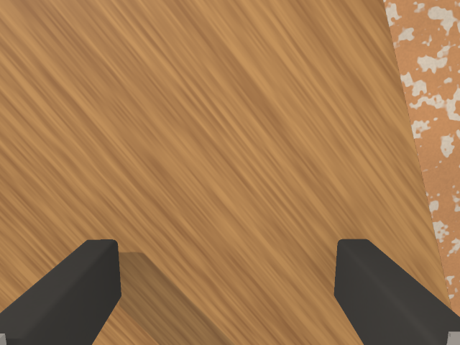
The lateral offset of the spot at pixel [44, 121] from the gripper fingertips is 5.8 centimeters left.
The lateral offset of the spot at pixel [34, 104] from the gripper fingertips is 6.0 centimeters left.
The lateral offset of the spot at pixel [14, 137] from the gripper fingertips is 6.8 centimeters left.
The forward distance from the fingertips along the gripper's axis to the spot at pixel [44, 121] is 0.5 centimeters.
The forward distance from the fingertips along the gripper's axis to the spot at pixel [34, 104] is 0.5 centimeters.
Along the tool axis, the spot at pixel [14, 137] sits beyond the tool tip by 0.5 centimeters.
